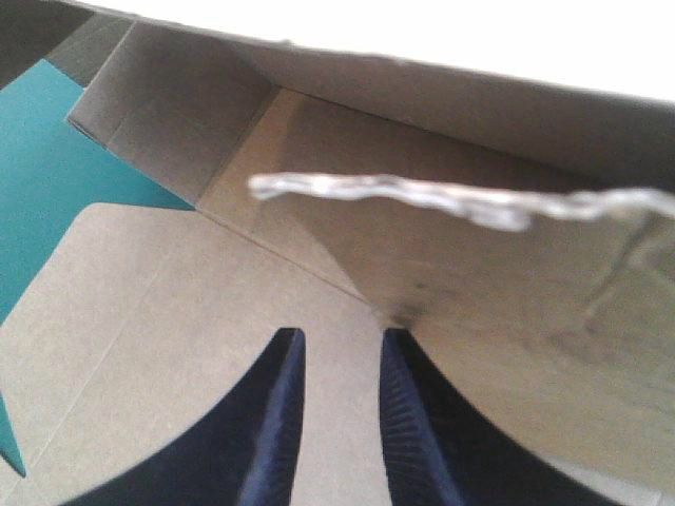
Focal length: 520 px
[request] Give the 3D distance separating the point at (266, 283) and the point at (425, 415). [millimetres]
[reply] 212
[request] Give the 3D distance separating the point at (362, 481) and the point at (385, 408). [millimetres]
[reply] 139
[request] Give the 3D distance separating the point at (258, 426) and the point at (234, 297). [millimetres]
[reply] 220
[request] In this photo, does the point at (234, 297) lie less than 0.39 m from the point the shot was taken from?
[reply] yes
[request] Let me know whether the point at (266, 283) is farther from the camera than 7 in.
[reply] yes
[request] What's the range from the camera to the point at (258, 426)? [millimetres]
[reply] 78
